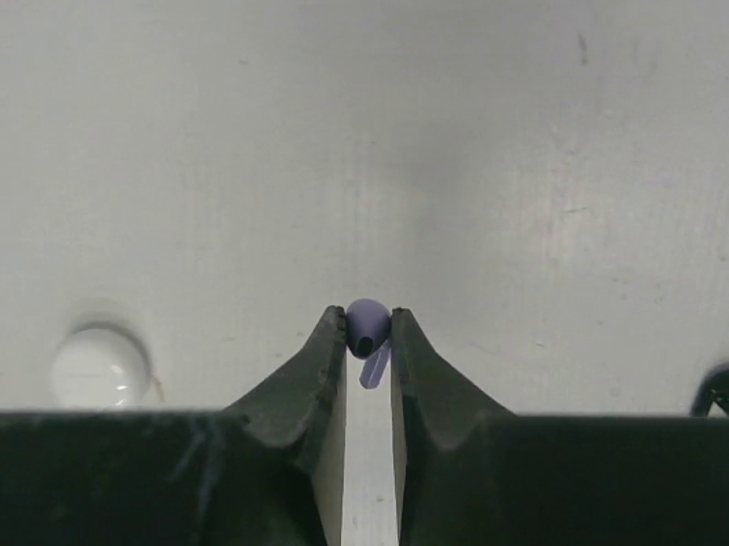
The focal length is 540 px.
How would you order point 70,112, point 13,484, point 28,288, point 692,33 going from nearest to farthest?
point 13,484
point 692,33
point 70,112
point 28,288

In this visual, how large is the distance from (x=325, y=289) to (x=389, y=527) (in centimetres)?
13.5

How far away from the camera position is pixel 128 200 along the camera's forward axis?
26.8 centimetres

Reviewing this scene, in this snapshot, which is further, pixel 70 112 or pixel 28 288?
pixel 28 288

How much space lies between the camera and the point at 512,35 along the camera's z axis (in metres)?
0.226

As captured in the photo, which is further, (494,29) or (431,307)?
(431,307)

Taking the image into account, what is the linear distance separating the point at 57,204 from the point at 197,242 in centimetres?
7.7

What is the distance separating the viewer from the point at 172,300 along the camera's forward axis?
10.92 inches

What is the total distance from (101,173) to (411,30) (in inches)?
6.56

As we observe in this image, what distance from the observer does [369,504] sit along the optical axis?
0.946 ft

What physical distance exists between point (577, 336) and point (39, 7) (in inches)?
11.81

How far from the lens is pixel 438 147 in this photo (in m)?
0.241

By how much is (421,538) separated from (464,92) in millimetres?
205

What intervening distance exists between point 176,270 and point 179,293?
12 millimetres

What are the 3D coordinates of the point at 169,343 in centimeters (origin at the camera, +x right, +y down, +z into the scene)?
(-10.2, 3.7, 28.3)

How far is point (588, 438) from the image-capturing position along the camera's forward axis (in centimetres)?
3.3

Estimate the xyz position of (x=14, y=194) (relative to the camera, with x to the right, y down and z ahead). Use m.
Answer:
(-0.181, -0.041, 0.276)

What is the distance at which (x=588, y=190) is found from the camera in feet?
0.773

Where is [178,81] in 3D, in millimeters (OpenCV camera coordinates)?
(-88, -90, 251)

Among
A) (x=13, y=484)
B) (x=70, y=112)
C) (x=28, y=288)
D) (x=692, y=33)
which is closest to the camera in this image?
(x=13, y=484)

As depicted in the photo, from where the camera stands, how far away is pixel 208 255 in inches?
10.58

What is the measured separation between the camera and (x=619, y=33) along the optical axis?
0.719 ft

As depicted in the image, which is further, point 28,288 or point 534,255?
point 28,288
